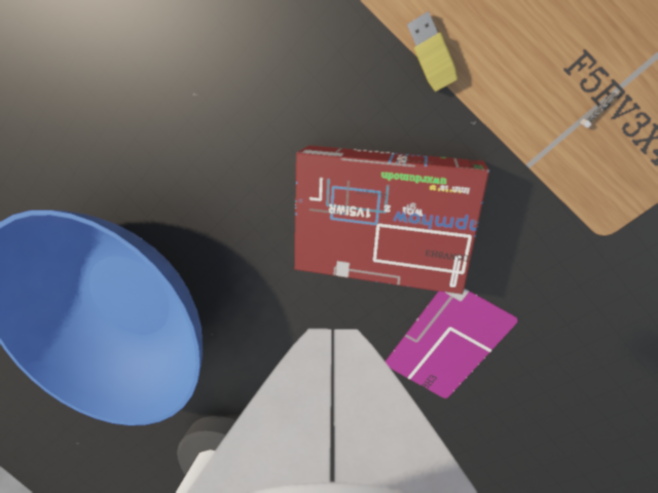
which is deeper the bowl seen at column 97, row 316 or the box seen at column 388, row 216 The bowl
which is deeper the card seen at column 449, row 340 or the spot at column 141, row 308 The spot at column 141, row 308
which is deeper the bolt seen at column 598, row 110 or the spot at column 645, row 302 The spot at column 645, row 302
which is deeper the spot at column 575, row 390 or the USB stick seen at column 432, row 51 The spot at column 575, row 390
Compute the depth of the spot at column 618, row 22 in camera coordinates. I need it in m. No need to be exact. 0.19 meters
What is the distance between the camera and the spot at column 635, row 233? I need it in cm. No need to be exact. 23 centimeters
